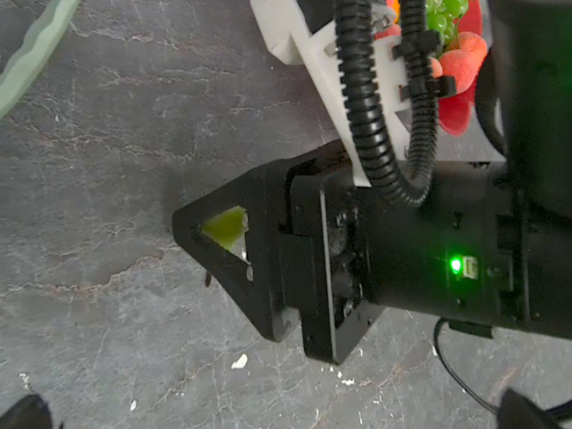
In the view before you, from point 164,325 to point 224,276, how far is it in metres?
0.047

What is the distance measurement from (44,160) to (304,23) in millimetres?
126

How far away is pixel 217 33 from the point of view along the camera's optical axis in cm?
28.8

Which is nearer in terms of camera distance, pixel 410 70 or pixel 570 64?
pixel 570 64

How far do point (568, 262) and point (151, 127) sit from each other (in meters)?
0.193

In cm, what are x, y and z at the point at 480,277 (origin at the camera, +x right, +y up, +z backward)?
(6.5, -1.8, -16.8)

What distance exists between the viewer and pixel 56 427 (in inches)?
8.06

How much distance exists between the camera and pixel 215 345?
265 mm

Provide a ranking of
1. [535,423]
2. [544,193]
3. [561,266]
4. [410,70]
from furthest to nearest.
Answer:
1. [410,70]
2. [561,266]
3. [544,193]
4. [535,423]

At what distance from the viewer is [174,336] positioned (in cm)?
24.8

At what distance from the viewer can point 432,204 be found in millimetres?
173

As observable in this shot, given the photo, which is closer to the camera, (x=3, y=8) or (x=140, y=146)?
(x=3, y=8)

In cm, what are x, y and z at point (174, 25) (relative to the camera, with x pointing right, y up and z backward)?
(-6.5, 10.3, -26.4)

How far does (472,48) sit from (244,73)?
25.2 centimetres

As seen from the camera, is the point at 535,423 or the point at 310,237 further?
the point at 310,237

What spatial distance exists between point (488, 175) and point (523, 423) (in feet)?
0.321

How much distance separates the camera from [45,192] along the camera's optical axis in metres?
0.207

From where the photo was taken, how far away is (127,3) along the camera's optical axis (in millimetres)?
243

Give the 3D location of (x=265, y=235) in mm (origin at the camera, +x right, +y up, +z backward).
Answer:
(-8, -6, -186)

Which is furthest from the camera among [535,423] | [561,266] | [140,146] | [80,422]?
[140,146]

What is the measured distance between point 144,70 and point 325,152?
0.116 meters

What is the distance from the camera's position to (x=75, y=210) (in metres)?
0.216

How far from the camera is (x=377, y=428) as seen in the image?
36.0 centimetres
